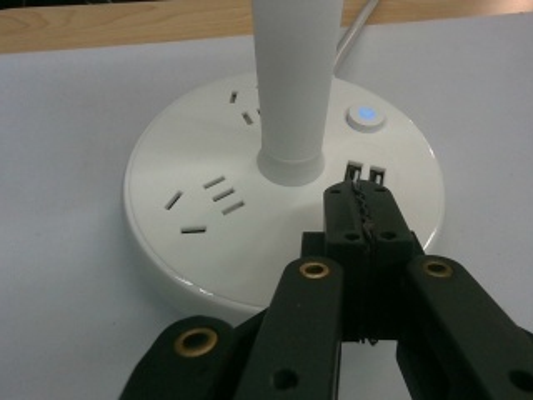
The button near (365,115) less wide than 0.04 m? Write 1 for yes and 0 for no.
1

